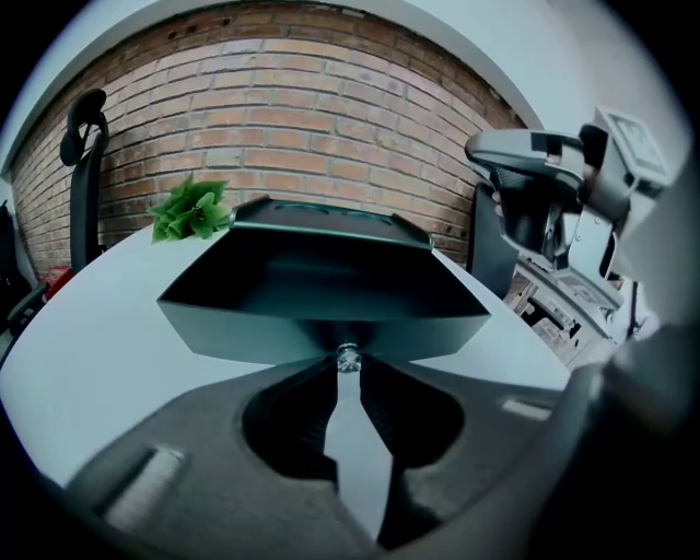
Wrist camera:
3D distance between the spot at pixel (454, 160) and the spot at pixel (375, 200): 34.6 centimetres
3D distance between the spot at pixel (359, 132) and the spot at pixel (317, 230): 41.3 centimetres
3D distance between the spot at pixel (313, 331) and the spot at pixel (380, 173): 50.8 centimetres
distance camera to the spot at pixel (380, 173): 45.0 centimetres
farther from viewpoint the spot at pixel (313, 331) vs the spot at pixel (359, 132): The spot at pixel (359, 132)
